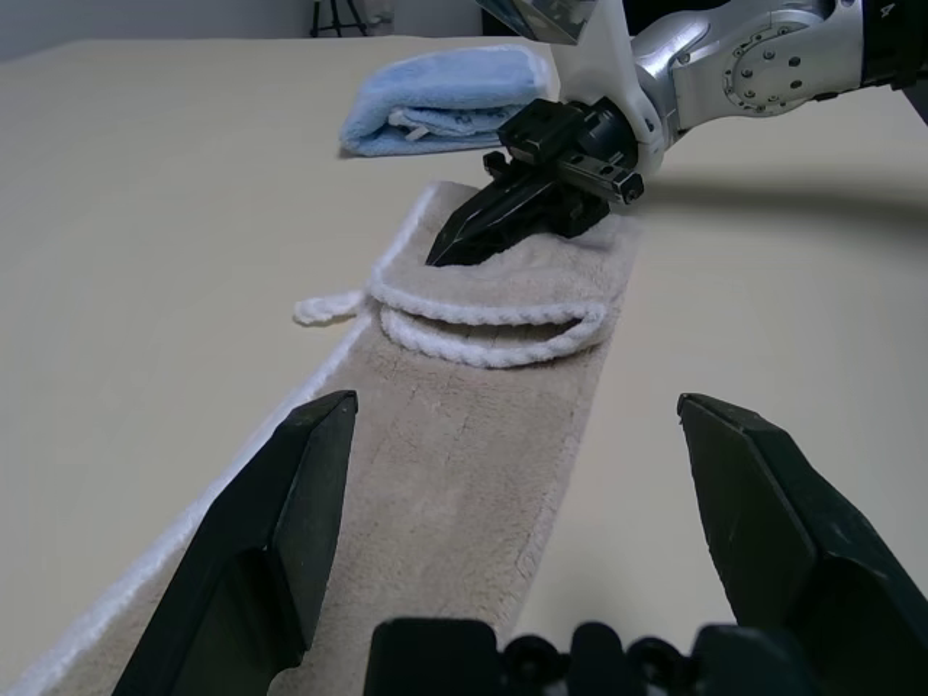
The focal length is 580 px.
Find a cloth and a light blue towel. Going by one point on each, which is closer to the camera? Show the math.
Cloth: at (461, 450), depth ≈ 22.2 cm
Light blue towel: at (432, 102), depth ≈ 44.8 cm
Depths: 22.2 < 44.8
Closer to the camera: cloth
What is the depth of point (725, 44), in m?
0.288
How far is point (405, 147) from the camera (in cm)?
47.1
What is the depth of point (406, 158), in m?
0.468
